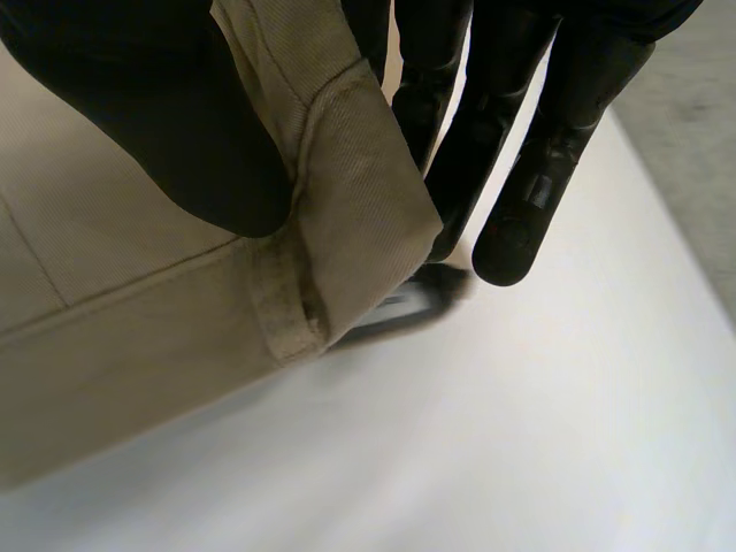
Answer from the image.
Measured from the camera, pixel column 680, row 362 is 45.7 cm away.
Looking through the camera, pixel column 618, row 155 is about 54.8 cm away.
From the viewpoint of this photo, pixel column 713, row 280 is 54.8 cm away.
